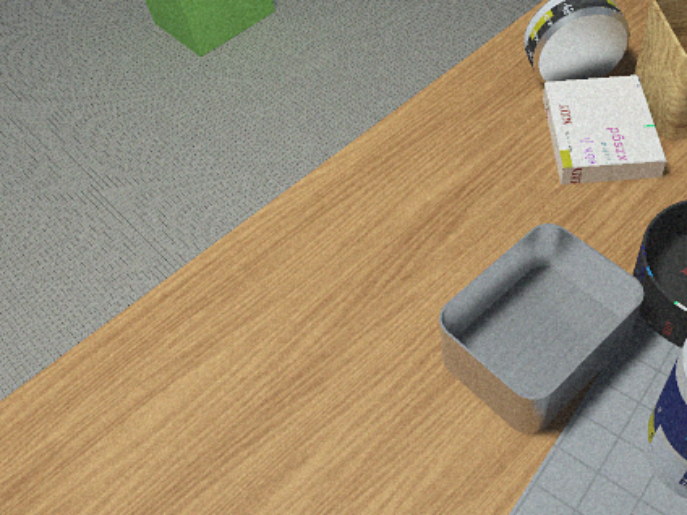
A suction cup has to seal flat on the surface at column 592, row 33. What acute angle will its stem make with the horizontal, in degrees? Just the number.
0
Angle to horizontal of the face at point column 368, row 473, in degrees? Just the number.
0
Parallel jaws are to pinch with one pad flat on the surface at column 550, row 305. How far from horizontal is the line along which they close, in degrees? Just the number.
90
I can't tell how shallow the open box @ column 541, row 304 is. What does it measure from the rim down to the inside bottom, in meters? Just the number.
0.05
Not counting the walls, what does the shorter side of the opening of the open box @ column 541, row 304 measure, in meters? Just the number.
0.08
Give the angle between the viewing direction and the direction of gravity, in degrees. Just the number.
36
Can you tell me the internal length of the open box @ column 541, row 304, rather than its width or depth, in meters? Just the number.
0.11
